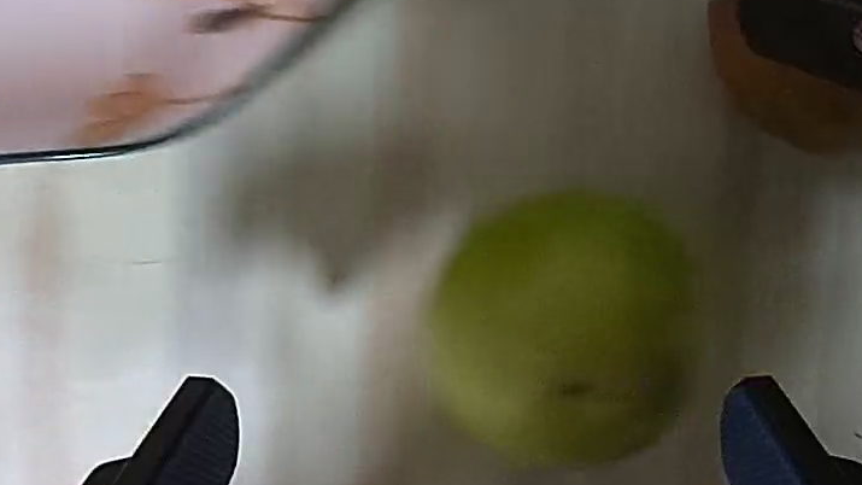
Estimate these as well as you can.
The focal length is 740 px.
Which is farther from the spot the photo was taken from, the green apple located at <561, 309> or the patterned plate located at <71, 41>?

patterned plate

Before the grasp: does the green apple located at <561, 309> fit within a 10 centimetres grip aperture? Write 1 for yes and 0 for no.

1

